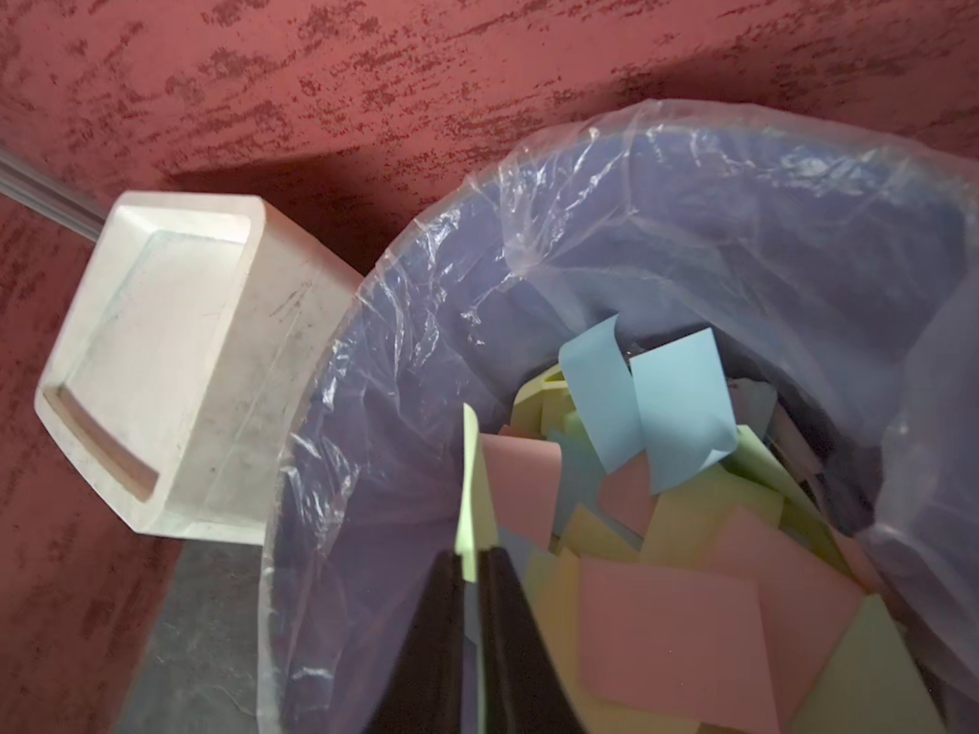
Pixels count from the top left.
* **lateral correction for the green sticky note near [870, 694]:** Right
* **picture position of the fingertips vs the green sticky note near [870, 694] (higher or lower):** Higher
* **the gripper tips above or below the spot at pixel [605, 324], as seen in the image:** Below
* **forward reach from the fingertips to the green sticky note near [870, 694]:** 0.03 m
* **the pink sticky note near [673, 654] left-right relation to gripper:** Right
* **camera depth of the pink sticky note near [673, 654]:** 0.19 m
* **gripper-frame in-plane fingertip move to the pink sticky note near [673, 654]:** Right 0.08 m, then down 0.11 m
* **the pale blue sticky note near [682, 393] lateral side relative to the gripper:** Right
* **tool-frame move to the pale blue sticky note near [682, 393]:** Right 0.11 m, then down 0.06 m, then forward 0.14 m
